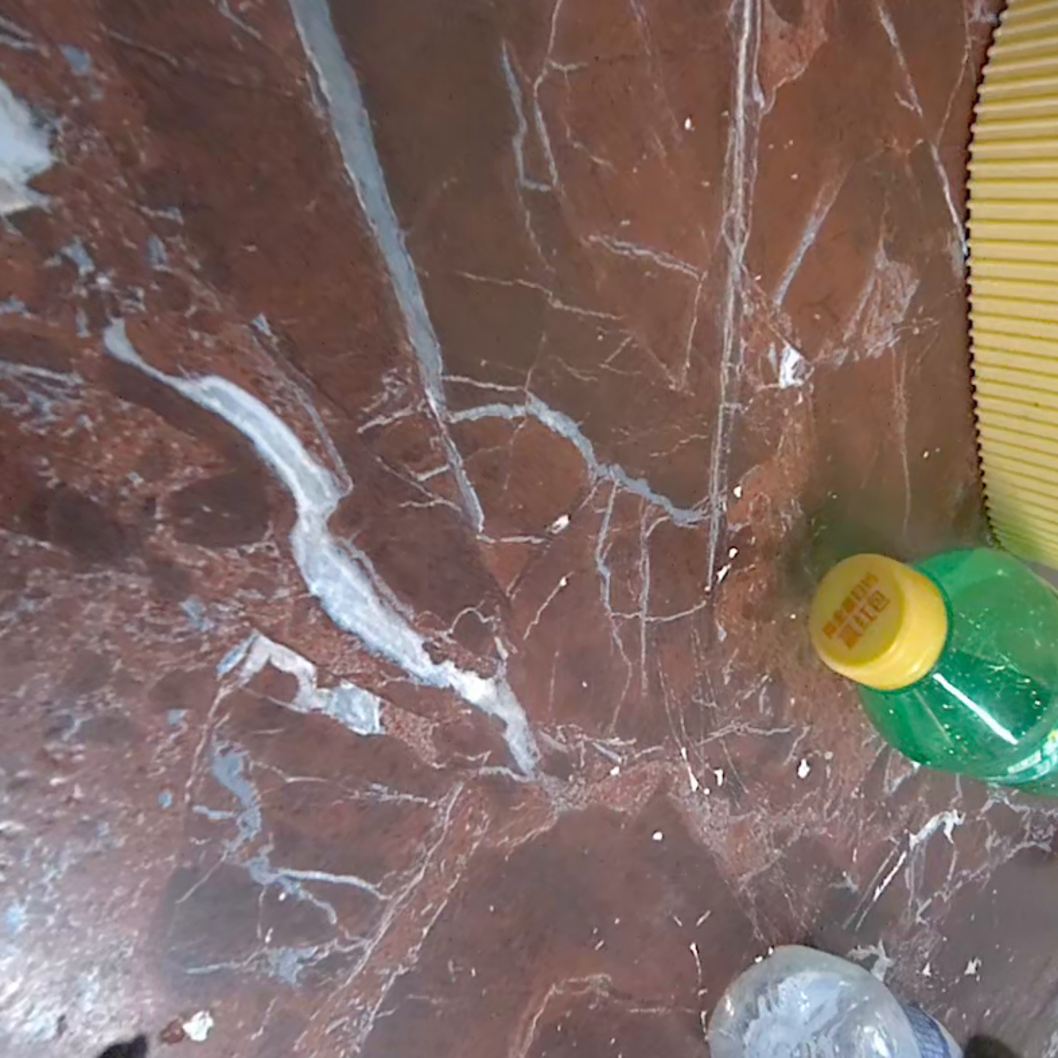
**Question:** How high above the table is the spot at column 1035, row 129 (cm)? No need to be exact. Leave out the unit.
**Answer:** 2

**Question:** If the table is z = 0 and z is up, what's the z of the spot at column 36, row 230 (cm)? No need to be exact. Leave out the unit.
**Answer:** 0

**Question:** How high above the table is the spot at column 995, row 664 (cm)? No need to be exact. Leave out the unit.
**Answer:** 5

